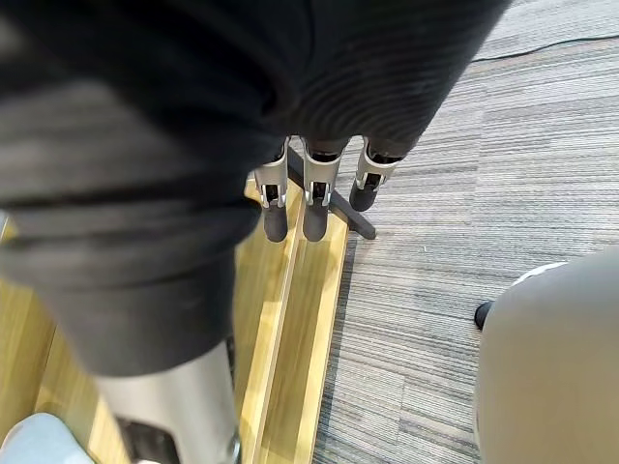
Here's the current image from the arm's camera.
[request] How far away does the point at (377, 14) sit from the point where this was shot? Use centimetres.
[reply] The camera is separated from the point at (377, 14) by 4.5 cm.
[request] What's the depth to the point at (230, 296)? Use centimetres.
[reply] From the viewpoint of this photo, the point at (230, 296) is 6.4 cm away.
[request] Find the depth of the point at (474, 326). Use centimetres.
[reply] The distance between the lens and the point at (474, 326) is 49.6 cm.
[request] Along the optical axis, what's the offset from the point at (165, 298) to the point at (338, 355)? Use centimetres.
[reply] Along the depth axis, the point at (338, 355) lies beyond the point at (165, 298) by 55.9 cm.
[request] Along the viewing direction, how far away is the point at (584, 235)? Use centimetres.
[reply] The depth of the point at (584, 235) is 44.0 cm.
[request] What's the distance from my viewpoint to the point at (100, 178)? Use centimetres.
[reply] The distance between the lens and the point at (100, 178) is 4.2 cm.
